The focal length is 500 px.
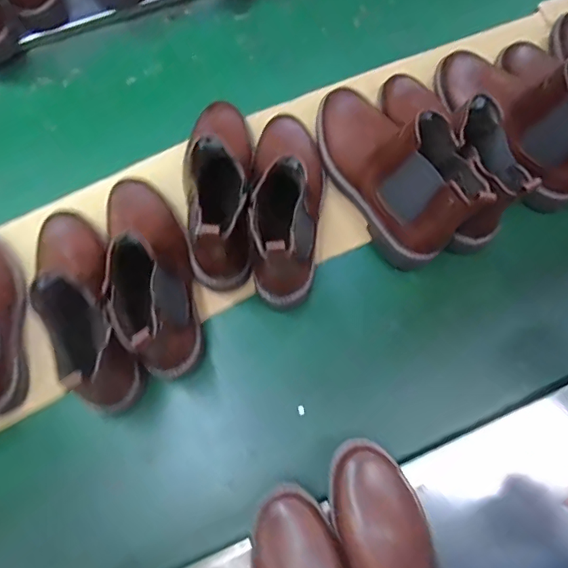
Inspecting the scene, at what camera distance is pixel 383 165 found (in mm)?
583

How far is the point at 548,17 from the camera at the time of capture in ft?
2.686

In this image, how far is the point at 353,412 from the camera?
0.640 meters

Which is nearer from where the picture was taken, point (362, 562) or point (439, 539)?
point (362, 562)

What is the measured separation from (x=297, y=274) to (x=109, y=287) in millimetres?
211

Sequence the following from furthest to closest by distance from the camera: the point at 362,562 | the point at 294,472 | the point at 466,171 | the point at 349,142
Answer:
the point at 349,142 > the point at 294,472 > the point at 466,171 > the point at 362,562

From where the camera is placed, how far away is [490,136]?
0.577 m

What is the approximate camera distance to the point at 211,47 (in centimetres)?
77.1

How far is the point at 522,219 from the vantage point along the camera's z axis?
0.690 m

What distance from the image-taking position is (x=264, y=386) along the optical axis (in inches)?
24.74

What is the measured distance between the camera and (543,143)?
63.5 cm

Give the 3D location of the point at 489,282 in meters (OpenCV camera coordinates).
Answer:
(0.274, -0.001, 0.659)

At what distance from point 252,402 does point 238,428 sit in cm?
3.5

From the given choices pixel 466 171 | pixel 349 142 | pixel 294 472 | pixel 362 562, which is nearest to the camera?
pixel 362 562

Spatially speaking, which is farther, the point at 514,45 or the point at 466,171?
the point at 514,45

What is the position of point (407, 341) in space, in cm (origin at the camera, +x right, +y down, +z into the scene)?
(16.2, 7.5, 65.1)

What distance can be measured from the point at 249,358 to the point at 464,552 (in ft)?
1.067

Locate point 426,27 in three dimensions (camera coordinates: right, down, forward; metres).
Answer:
(0.262, -0.473, 0.913)

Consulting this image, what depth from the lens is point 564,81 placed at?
56.9cm

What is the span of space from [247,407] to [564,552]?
38.5 centimetres

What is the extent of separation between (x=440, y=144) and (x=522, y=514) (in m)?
0.421

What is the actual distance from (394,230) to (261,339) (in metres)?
0.218

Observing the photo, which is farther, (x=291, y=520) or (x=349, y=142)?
(x=349, y=142)
